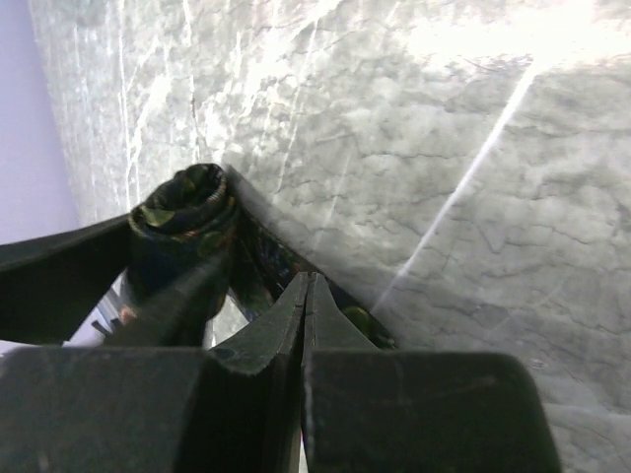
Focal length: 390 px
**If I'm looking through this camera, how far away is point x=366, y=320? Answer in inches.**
6.0

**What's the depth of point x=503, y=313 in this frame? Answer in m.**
0.115

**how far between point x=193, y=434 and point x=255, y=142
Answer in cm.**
17.1

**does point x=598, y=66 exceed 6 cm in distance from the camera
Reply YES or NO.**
YES

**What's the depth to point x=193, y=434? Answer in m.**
0.033

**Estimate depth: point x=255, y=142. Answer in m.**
0.191

